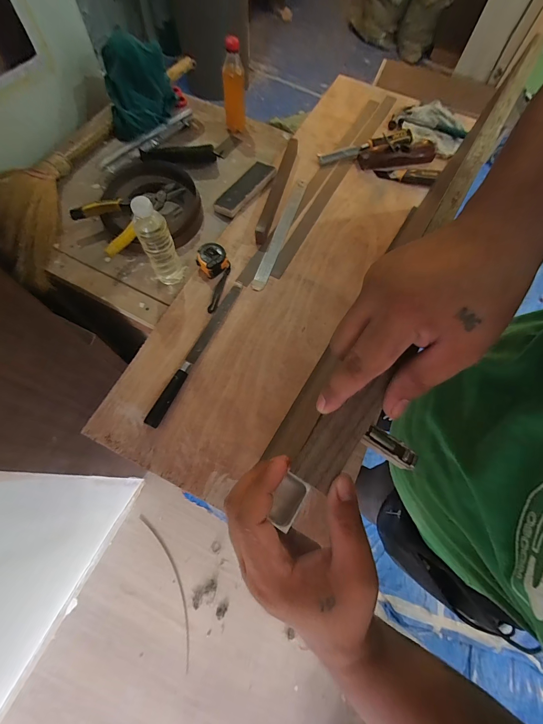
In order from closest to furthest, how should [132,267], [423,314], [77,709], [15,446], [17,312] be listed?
[423,314], [17,312], [15,446], [132,267], [77,709]

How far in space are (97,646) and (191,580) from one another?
0.335 m

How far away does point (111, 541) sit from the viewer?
1.101 meters

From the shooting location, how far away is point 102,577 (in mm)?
1068

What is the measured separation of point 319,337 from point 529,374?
15.58 inches

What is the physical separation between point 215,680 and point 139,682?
240mm

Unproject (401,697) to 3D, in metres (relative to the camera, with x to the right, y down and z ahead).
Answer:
(0.086, 0.223, 0.204)

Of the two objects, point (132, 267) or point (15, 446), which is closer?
point (15, 446)

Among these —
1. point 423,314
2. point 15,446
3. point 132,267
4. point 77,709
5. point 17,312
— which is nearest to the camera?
point 423,314

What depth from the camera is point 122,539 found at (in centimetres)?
110.5

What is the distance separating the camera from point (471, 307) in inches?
6.39

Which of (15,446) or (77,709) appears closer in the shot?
(15,446)

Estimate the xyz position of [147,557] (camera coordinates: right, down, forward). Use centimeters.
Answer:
(-44.1, 69.6, 109.7)

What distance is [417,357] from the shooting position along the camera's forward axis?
19.4cm

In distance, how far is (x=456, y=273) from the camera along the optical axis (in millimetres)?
163

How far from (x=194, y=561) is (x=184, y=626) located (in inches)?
7.19

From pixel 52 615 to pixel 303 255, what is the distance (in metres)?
1.388

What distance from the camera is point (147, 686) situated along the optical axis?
96.7 centimetres

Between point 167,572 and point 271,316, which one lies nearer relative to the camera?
point 271,316

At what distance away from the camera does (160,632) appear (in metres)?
1.018

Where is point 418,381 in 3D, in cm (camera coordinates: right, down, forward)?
(9.3, 1.2, 19.4)

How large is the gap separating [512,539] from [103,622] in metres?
1.319

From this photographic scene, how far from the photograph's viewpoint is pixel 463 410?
272mm
